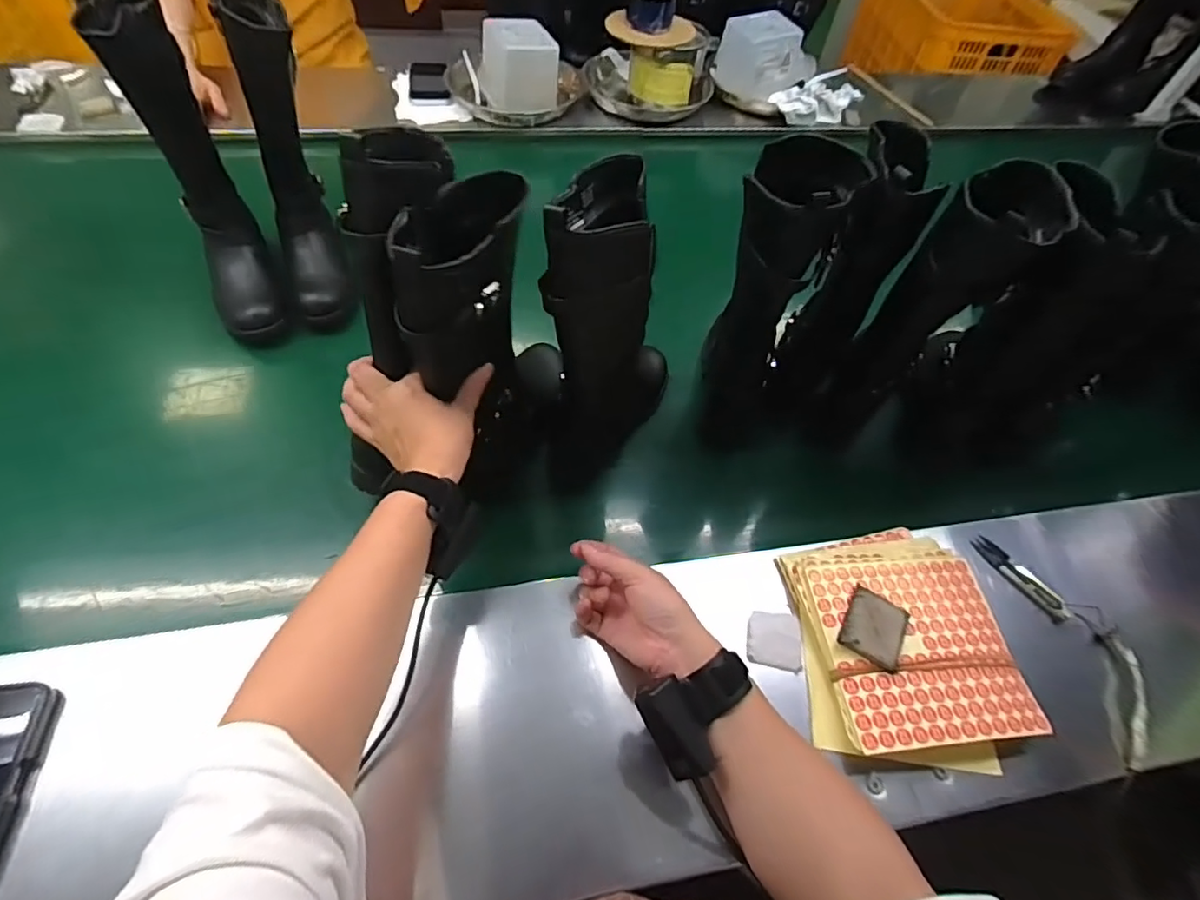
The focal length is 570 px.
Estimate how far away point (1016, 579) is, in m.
0.581
